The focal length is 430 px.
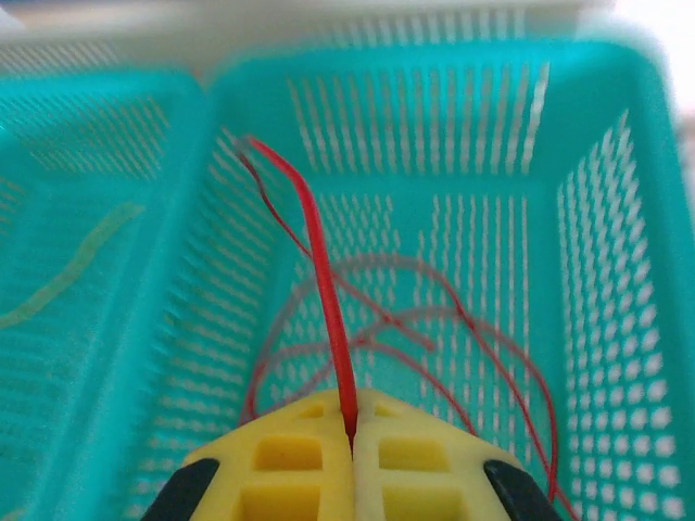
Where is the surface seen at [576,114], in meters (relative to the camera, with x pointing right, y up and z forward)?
(0.138, 0.087, 0.253)

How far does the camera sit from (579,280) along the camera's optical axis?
24.9 centimetres

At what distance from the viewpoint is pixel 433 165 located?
0.320m

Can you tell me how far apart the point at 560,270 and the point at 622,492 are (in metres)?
0.130

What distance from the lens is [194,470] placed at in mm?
61

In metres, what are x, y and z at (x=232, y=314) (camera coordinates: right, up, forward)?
(-0.074, -0.035, 0.281)

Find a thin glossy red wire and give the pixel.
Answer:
(323, 282)

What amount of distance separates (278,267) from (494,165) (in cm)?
17.6

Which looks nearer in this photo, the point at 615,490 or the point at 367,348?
the point at 615,490

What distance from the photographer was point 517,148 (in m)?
0.294

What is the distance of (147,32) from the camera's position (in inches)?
13.03

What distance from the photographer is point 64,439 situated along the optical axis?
197 millimetres

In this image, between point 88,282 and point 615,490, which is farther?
point 88,282

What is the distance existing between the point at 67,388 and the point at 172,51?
0.277 m

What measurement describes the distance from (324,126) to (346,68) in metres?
0.050

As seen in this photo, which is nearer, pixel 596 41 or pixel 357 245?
pixel 596 41

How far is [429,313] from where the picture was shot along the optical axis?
290 millimetres

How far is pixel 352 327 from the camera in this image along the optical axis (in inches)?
11.71
